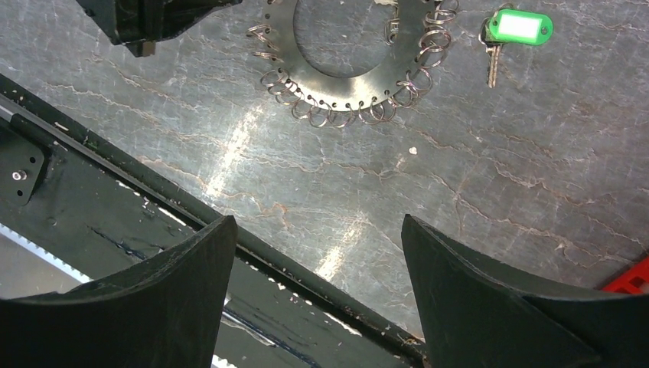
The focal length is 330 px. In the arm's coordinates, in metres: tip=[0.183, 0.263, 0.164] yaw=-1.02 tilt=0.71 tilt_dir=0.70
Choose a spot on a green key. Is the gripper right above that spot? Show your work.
Green key: pixel (521, 27)
Going straight down, the gripper lands at: (341, 173)
Gap right in the image ≈ 0.139 m
Gap up in the image ≈ 0.118 m
Image right, in the arm's axes = (cos(yaw), sin(yaw)) = (cos(-1.02), sin(-1.02)) = (0.523, -0.852)
Image up, in the arm's axes = (-sin(yaw), cos(yaw)) = (0.852, 0.523)
Move = gap right × image right + gap up × image up = 0.139 × (0.523, -0.852) + 0.118 × (0.852, 0.523) = (0.173, -0.057) m
Goal = tip + move = (0.183, 0.263) + (0.173, -0.057) = (0.356, 0.206) m
Length of the move = √(0.173² + (-0.057)²) = 0.182 m
Lined up (within 0.02 m)? 0.182 ≥ 0.02, so no
